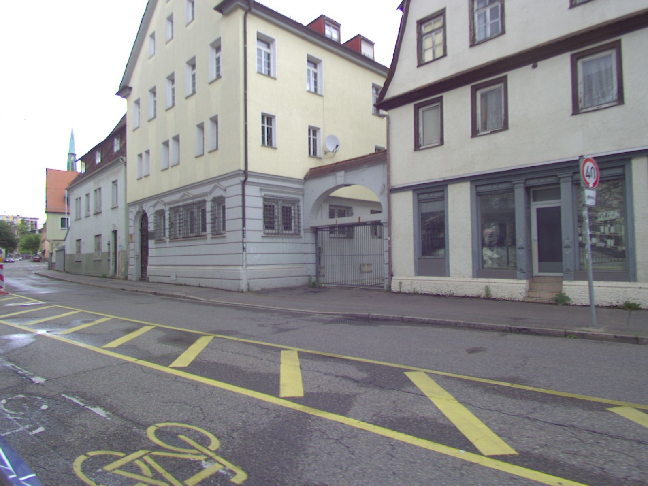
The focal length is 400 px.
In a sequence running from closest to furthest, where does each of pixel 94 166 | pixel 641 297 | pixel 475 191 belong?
pixel 641 297
pixel 475 191
pixel 94 166

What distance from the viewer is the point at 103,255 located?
27314 millimetres

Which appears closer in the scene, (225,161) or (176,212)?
(225,161)

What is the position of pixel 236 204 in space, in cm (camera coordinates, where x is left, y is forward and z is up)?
(340, 1565, 146)

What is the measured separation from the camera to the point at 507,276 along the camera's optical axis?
11.6 m

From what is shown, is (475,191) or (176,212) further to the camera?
(176,212)

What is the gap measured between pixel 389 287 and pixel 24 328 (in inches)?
505

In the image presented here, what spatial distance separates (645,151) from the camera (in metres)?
9.48

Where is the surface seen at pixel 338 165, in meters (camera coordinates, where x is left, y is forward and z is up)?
(-0.59, 16.59, 3.11)

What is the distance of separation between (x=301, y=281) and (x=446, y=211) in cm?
690

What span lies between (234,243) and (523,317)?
10422mm

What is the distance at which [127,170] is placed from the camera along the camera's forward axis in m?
24.2

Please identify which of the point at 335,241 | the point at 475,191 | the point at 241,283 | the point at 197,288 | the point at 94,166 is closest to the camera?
the point at 475,191

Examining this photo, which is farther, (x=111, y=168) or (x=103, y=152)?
(x=103, y=152)

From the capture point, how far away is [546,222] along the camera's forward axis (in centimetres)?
1153

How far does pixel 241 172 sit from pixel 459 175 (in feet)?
25.7

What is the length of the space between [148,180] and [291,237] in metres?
9.68

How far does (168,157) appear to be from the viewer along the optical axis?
66.8 feet

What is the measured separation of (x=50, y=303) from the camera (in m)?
13.7

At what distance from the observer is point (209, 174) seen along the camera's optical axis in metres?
16.9

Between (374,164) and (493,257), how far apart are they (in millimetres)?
5256

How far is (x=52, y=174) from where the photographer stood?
2090 inches

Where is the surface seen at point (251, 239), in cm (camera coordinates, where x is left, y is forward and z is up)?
(282, 1566, 13)
